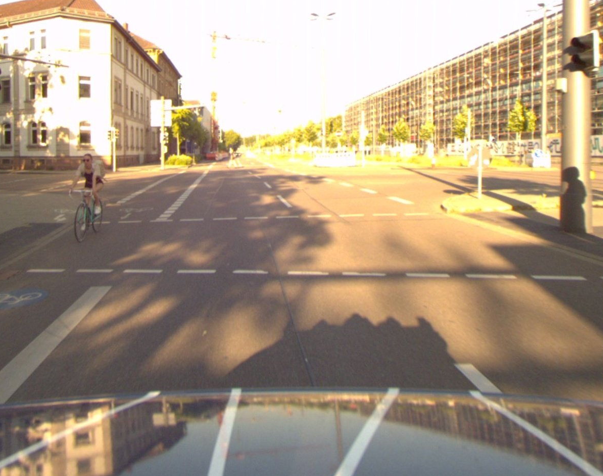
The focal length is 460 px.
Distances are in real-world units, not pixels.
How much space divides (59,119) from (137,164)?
34.3 feet

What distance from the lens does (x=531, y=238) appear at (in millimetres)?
8707

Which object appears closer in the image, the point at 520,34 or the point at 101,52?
the point at 101,52

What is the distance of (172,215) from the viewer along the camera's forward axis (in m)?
11.7

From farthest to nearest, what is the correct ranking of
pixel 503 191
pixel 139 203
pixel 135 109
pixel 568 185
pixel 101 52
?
pixel 135 109 > pixel 101 52 > pixel 503 191 > pixel 139 203 > pixel 568 185

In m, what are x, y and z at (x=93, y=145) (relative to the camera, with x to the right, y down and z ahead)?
(-16.64, -7.19, 34.35)

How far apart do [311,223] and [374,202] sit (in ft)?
12.8

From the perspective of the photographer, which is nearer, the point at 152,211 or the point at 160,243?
the point at 160,243

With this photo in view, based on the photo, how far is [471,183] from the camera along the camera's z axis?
20.0m

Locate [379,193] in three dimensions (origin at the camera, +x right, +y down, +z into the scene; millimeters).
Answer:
(2475, -1555, 16175)

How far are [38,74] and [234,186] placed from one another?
79.6ft

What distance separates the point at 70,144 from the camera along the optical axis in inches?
1305

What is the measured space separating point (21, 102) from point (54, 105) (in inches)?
151

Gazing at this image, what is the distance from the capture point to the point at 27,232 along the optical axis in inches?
371

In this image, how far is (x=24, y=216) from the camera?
1131 centimetres

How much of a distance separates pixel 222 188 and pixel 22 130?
998 inches

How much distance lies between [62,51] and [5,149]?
10.2m

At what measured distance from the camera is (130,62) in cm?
4065

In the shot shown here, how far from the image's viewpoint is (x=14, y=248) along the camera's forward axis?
802 cm

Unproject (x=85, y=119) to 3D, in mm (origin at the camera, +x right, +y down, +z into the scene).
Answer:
(-17057, -9119, 33558)

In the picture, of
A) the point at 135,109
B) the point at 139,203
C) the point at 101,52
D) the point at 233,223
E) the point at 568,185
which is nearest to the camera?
the point at 568,185

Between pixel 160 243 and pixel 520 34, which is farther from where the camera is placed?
pixel 520 34

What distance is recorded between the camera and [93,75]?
109 ft
